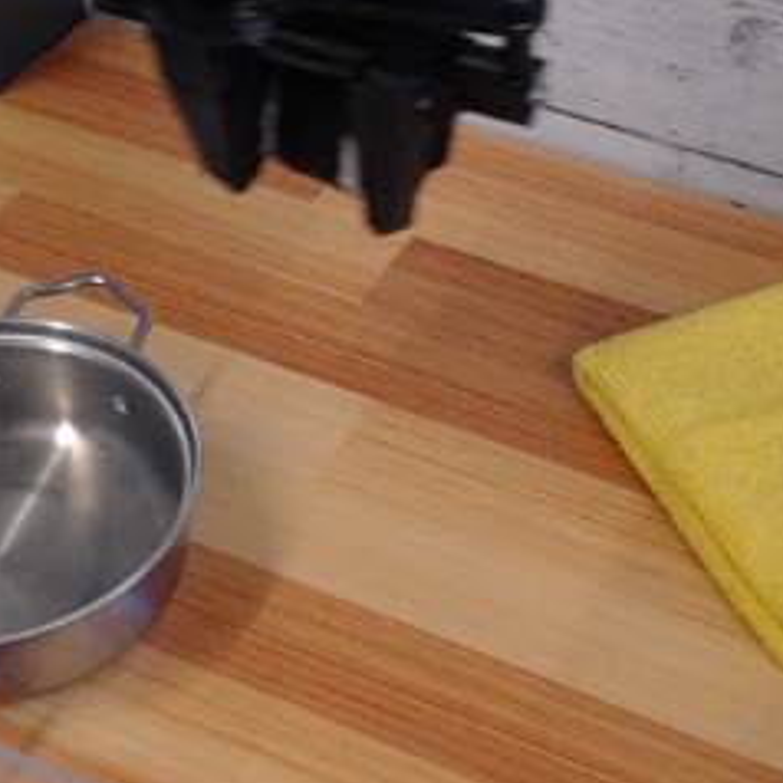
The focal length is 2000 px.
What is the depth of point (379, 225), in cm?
43.6
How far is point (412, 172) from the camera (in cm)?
41.6
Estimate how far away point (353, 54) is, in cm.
40.7
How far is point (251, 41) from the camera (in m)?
0.42
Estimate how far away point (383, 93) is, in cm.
39.8
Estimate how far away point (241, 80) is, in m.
0.43
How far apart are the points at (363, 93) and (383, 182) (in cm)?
2.6
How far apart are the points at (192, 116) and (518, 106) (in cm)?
7.4
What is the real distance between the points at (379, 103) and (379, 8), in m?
0.02
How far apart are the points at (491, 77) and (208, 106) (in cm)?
6.4
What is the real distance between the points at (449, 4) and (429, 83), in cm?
1.9
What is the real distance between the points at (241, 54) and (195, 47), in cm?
2.1
